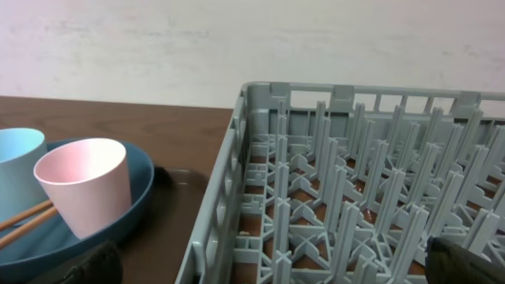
Judging by the image, how wide do you think the pink cup located at 82,170 is in millimetres?
Answer:
72 millimetres
